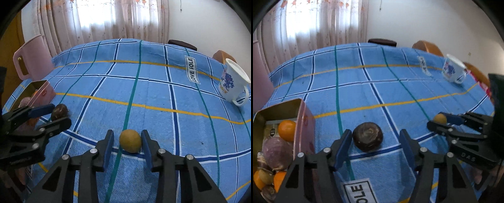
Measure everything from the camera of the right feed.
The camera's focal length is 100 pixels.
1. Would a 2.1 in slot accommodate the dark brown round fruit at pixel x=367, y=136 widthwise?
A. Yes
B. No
A
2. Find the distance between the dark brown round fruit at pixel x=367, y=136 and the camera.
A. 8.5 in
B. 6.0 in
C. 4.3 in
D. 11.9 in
C
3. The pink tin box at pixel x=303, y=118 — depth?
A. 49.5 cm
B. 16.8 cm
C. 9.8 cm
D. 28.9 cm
C
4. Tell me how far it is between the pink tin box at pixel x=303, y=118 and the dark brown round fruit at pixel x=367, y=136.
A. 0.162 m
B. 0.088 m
B
